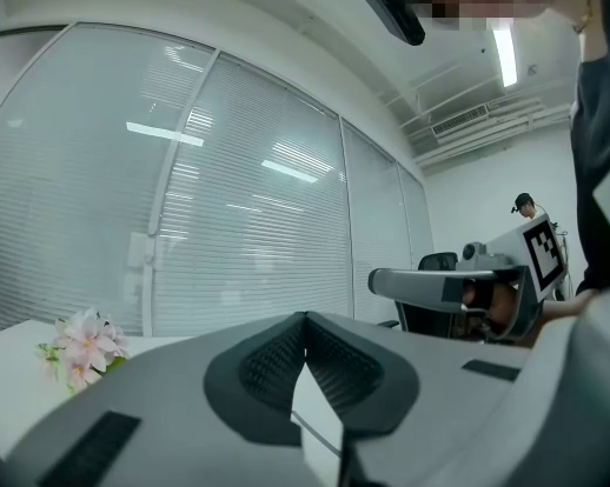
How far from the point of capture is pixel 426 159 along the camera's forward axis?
7.774 feet

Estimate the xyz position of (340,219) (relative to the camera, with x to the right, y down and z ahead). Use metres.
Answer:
(0.240, -0.159, 1.163)

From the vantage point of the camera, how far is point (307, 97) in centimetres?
111.2

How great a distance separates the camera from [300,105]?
42.50 inches

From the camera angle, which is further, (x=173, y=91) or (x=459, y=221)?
(x=459, y=221)

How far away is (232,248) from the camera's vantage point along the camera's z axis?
0.735 metres

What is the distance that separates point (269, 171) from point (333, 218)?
501 mm

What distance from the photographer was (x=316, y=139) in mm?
1121

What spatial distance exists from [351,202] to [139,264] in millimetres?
1253

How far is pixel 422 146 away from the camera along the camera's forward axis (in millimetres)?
2520

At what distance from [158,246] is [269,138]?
0.785 metres

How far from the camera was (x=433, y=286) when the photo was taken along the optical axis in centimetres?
12.8

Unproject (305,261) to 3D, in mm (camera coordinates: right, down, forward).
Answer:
(3, 99, 954)

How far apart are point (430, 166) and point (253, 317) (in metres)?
3.490

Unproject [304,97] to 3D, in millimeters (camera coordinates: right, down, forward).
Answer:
(0, -1123, 1102)

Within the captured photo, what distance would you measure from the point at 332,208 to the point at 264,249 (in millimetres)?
543

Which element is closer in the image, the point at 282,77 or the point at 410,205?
the point at 282,77

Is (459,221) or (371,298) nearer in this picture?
(371,298)

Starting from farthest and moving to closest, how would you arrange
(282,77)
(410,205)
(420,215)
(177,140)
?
1. (420,215)
2. (410,205)
3. (282,77)
4. (177,140)

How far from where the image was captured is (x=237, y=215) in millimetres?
758

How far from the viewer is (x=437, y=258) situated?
1.182m

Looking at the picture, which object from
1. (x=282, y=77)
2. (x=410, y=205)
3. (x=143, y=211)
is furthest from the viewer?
(x=410, y=205)

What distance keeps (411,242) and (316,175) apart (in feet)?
4.818
